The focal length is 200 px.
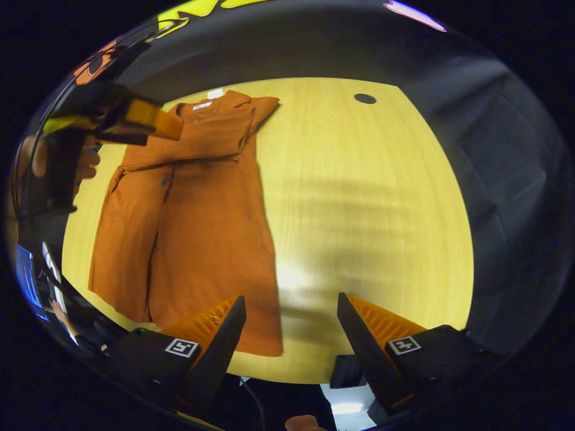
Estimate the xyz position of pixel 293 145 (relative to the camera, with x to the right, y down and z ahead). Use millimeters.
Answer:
(10, -132, 303)

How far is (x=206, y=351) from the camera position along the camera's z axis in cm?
6.5

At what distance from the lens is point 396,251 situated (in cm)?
21.1

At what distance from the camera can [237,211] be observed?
0.247 metres

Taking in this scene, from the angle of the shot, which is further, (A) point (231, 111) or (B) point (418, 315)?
(A) point (231, 111)

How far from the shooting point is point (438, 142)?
0.954ft

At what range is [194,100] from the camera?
1.551 feet

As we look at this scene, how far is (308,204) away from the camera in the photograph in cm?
25.0

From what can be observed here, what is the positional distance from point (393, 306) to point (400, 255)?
7.4cm

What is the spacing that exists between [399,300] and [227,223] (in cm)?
24.4

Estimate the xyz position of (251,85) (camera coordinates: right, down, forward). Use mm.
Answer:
(-111, -453, 457)

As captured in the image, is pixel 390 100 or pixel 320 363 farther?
pixel 390 100

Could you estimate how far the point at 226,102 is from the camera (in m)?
0.389

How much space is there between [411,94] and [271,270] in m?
0.683

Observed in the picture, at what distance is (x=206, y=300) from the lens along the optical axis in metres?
0.201

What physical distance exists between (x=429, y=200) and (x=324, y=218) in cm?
17.2

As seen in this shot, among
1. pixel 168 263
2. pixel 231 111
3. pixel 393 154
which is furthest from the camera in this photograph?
pixel 231 111

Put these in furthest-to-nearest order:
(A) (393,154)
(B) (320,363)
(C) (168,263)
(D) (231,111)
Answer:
(D) (231,111) → (A) (393,154) → (C) (168,263) → (B) (320,363)

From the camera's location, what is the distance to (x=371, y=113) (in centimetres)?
33.9

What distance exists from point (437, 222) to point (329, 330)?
22.3cm

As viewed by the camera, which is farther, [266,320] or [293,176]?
[293,176]

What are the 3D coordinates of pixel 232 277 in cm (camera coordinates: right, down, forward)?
(-6.6, 8.3, 21.2)

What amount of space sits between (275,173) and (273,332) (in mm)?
238
